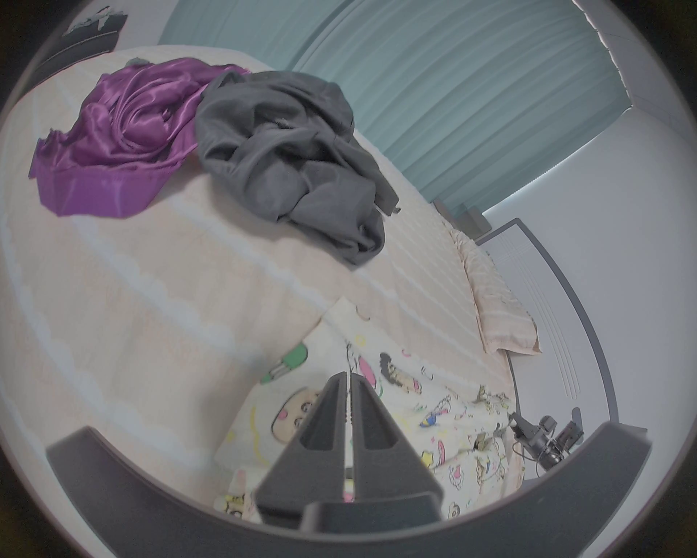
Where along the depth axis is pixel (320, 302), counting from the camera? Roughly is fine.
Estimated at 19 centimetres.
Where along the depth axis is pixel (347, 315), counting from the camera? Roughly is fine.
Estimated at 20 centimetres.
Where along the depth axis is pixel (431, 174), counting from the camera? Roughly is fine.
Estimated at 122 centimetres.
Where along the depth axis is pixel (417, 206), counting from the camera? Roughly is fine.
Estimated at 74 centimetres.
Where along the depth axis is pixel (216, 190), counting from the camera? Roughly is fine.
Estimated at 16 centimetres.
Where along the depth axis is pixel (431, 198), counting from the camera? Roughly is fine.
Estimated at 136 centimetres.
